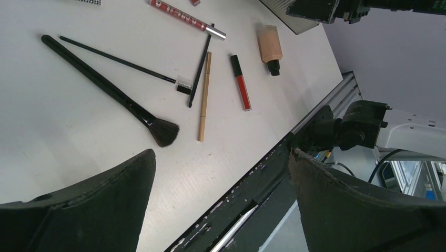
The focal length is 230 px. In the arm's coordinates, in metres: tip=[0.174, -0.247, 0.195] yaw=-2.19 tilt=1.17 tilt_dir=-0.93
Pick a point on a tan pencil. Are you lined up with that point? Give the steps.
Tan pencil: pixel (204, 100)
Where the gripper would land if lowered vertically: (139, 161)
Offset right in the picture ≈ 0.095 m
Offset up in the picture ≈ 0.100 m
Picture right, in the arm's axes = (cos(yaw), sin(yaw)) = (cos(-2.19), sin(-2.19)) = (-0.580, -0.814)
Picture up, in the arm's axes = (-sin(yaw), cos(yaw)) = (0.814, -0.580)
Move = offset right × picture right + offset up × picture up = 0.095 × (-0.580, -0.814) + 0.100 × (0.814, -0.580) = (0.026, -0.135) m
Target = tip + move = (0.174, -0.247) + (0.026, -0.135) = (0.200, -0.382) m
Length of the move = √(0.026² + (-0.135)²) = 0.137 m
Lined up (within 0.02 m)? 0.137 ≥ 0.02, so no
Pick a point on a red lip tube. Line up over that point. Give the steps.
Red lip tube: pixel (241, 83)
Where the gripper would land if lowered vertically: (139, 161)
Offset right in the picture ≈ 0.167 m
Offset up in the picture ≈ 0.143 m
Picture right, in the arm's axes = (cos(yaw), sin(yaw)) = (cos(-2.19), sin(-2.19)) = (-0.580, -0.814)
Picture up, in the arm's axes = (-sin(yaw), cos(yaw)) = (0.814, -0.580)
Move = offset right × picture right + offset up × picture up = 0.167 × (-0.580, -0.814) + 0.143 × (0.814, -0.580) = (0.020, -0.219) m
Target = tip + move = (0.174, -0.247) + (0.020, -0.219) = (0.194, -0.466) m
Length of the move = √(0.020² + (-0.219)²) = 0.220 m
Lined up to begin with (within 0.02 m)? 0.220 ≥ 0.02, so no
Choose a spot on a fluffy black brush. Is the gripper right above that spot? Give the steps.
Fluffy black brush: pixel (105, 86)
Where the gripper would land if lowered vertically: (139, 161)
Offset right in the picture ≈ -0.050 m
Offset up in the picture ≈ 0.089 m
Picture right, in the arm's axes = (cos(yaw), sin(yaw)) = (cos(-2.19), sin(-2.19)) = (-0.580, -0.814)
Picture up, in the arm's axes = (-sin(yaw), cos(yaw)) = (0.814, -0.580)
Move = offset right × picture right + offset up × picture up = -0.050 × (-0.580, -0.814) + 0.089 × (0.814, -0.580) = (0.101, -0.011) m
Target = tip + move = (0.174, -0.247) + (0.101, -0.011) = (0.275, -0.258) m
Length of the move = √(0.101² + (-0.011)²) = 0.102 m
Lined up (within 0.02 m)? 0.102 ≥ 0.02, so no
